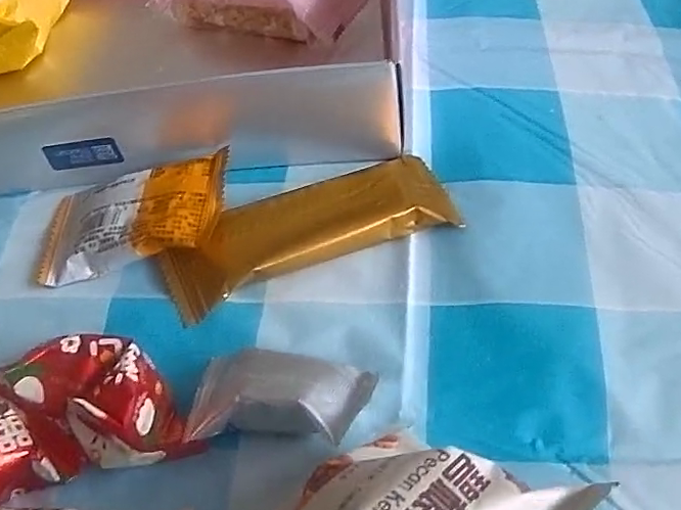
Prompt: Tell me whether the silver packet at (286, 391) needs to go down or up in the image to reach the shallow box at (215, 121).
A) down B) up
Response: B) up

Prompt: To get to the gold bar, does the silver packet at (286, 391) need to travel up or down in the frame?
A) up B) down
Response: A) up

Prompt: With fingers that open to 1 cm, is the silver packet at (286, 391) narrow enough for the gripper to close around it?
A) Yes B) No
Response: B) No

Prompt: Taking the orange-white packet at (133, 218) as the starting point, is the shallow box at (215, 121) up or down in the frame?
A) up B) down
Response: A) up

